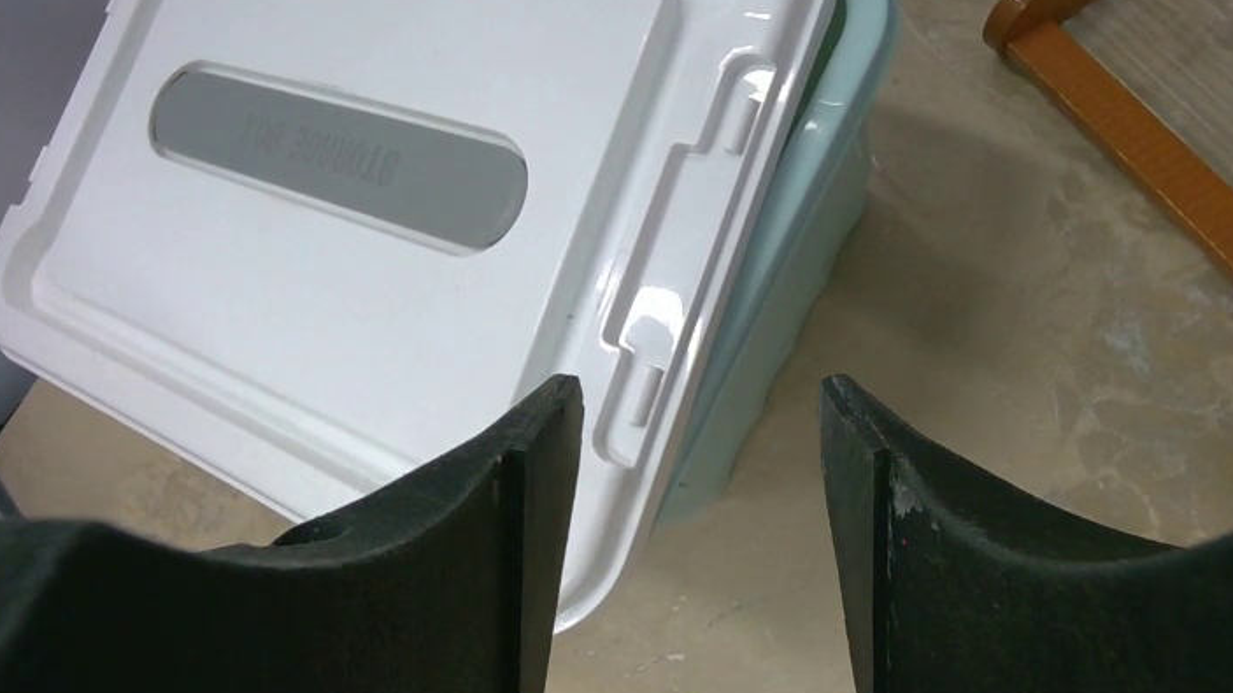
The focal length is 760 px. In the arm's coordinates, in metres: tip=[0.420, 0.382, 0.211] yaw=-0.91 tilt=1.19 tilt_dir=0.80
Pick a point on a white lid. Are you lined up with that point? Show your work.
White lid: pixel (509, 51)
Where the gripper would land if lowered straight down: (748, 411)
Gap right in the image: about -0.069 m
Gap up in the image: about 0.108 m
Image right, in the arm's axes = (cos(yaw), sin(yaw)) = (cos(-0.91), sin(-0.91)) = (0.614, -0.790)
Image up, in the arm's axes = (-sin(yaw), cos(yaw)) = (0.790, 0.614)
Move = gap right * image right + gap up * image up = -0.069 * (0.614, -0.790) + 0.108 * (0.790, 0.614) = (0.043, 0.121) m
New position = tip + move = (0.420, 0.382) + (0.043, 0.121) = (0.463, 0.503) m
Length of the move = sqrt(0.043^2 + 0.121^2) = 0.128 m
Lined up (within 0.02 m)? 0.128 >= 0.02, so no
